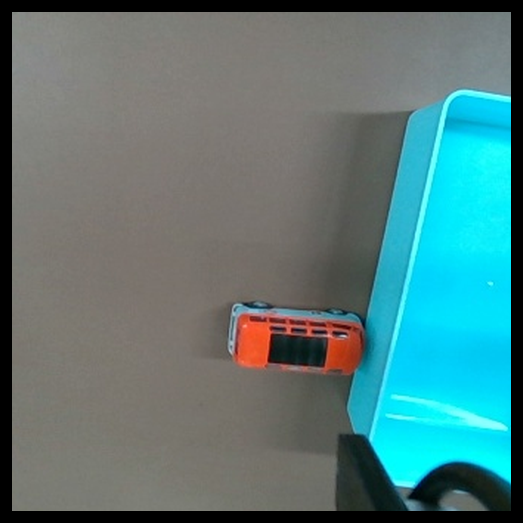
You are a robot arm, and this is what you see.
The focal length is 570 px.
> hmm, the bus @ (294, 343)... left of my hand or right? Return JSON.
{"result": "right"}
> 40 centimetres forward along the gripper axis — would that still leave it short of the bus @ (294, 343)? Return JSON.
{"result": false}
